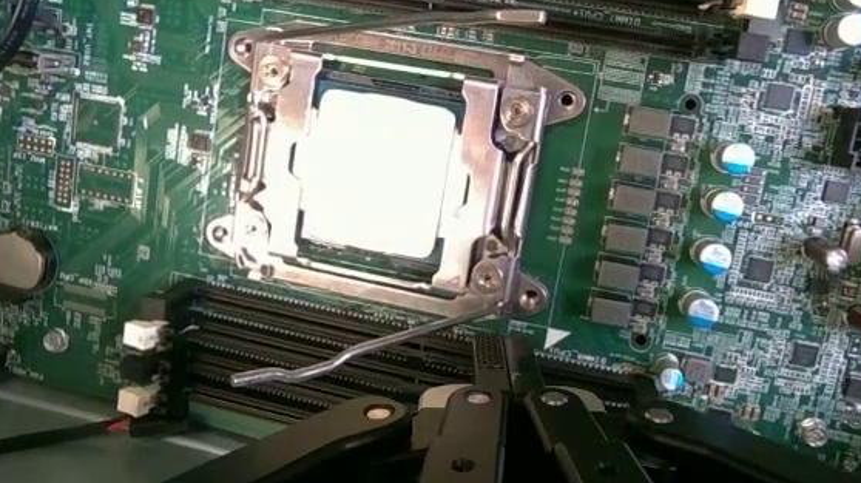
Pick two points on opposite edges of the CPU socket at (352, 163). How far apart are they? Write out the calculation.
Real size ~ 8.3 cm
Endpoints: (244, 146), (531, 193)
Apparent size = sqrt((531 - 244)**2 + (193 - 146)**2) = 291 px
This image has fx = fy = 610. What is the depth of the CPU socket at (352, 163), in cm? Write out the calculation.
Distance = focal length * real size / apparent size = 610 * 8.3 / 291 = 17.4 cm
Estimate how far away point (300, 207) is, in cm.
17.3
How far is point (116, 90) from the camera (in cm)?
18.4
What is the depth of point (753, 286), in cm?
16.4
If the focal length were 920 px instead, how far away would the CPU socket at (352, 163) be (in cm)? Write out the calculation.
Distance = focal length * real size / apparent size = 920 * 8.3 / 291 = 26.2 cm
